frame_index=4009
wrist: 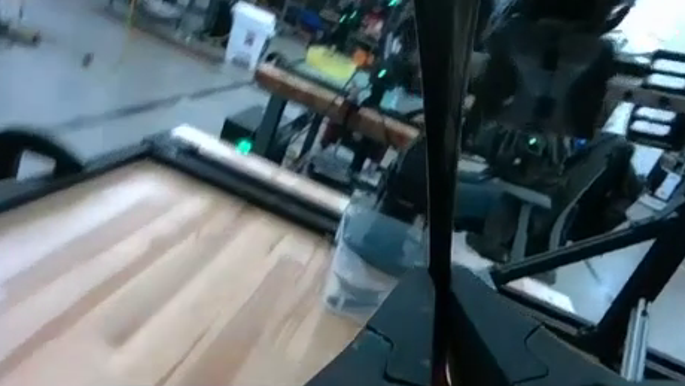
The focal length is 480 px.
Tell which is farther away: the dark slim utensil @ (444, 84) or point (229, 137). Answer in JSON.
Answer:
{"answer": "point (229, 137)"}
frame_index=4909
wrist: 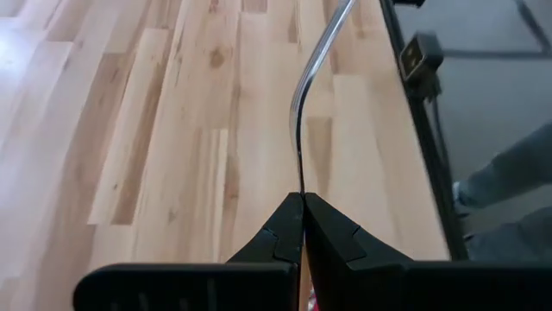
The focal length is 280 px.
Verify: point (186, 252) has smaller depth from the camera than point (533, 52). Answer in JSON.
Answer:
{"answer": true}
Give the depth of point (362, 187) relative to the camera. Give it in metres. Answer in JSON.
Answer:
{"answer_m": 0.32}
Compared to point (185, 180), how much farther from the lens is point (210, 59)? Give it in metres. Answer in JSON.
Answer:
{"answer_m": 0.09}
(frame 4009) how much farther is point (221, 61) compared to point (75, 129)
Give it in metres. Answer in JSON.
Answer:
{"answer_m": 2.59}
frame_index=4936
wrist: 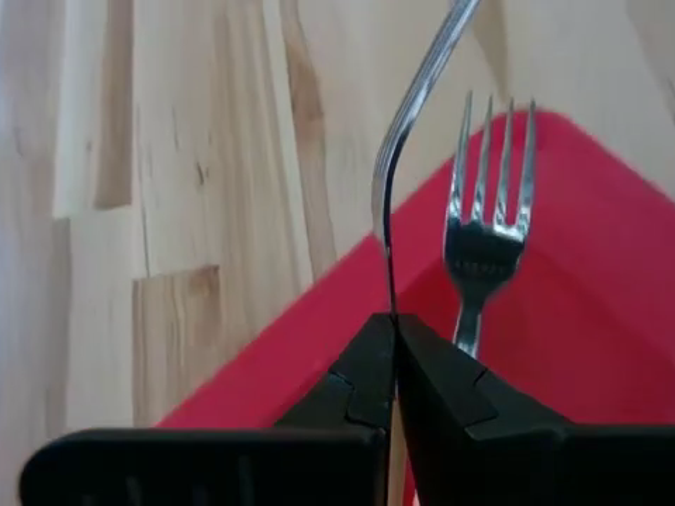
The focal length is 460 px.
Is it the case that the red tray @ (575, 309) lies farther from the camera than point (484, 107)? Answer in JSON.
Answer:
{"answer": false}
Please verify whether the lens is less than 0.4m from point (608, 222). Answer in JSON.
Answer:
{"answer": true}
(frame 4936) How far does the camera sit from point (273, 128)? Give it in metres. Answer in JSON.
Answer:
{"answer_m": 0.25}
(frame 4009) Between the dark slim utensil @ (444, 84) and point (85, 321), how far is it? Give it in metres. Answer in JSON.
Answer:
{"answer_m": 0.42}
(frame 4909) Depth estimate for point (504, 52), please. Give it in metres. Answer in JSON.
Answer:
{"answer_m": 1.67}
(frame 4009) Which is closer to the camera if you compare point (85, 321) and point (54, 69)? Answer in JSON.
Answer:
{"answer": "point (85, 321)"}
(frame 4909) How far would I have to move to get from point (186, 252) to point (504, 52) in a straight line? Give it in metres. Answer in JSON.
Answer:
{"answer_m": 2.16}
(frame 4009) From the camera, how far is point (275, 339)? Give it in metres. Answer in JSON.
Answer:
{"answer_m": 0.47}
